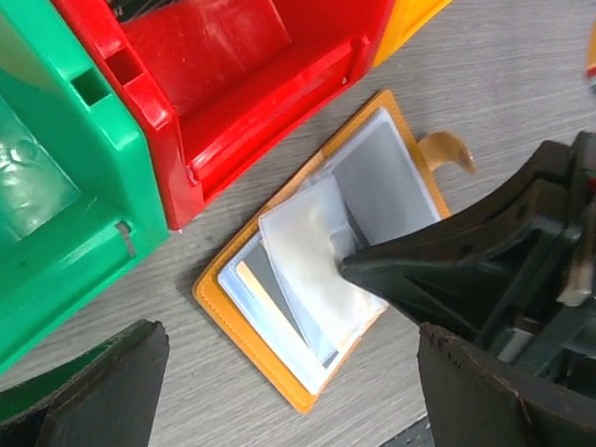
1. As a diptych made by cutting this image in two, which panel omits the part of the small green plastic bin at [20, 233], right or left?
right
2. Measured horizontally, which side edge of the photo is a longer distance from the small green plastic bin at [20, 233]: left or right?
right
